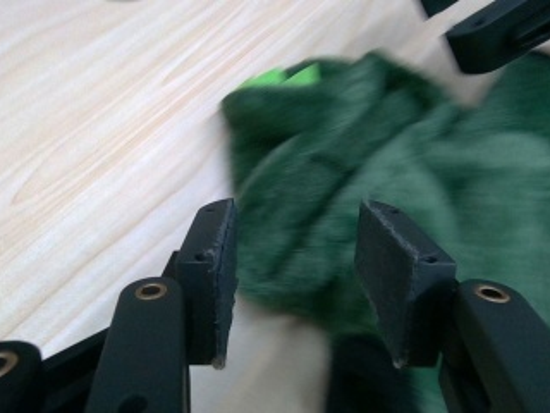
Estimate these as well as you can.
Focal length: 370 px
From the viewpoint of this photo, the point at [255, 293] is 5.6 inches away.
Out of the point at [155, 74] and the blurred plush @ [416, 172], the one further from the camera is the point at [155, 74].
Looking through the camera, the point at [95, 214] is about 6.7 inches away.
The segment joining the point at [222, 274] and the blurred plush @ [416, 172] has a length of 3.8 inches.
The distance from the camera to the point at [222, 274] comes out to 3.1 inches.
Between the point at [26, 320] and the point at [205, 295], the more distant from the lens is the point at [26, 320].
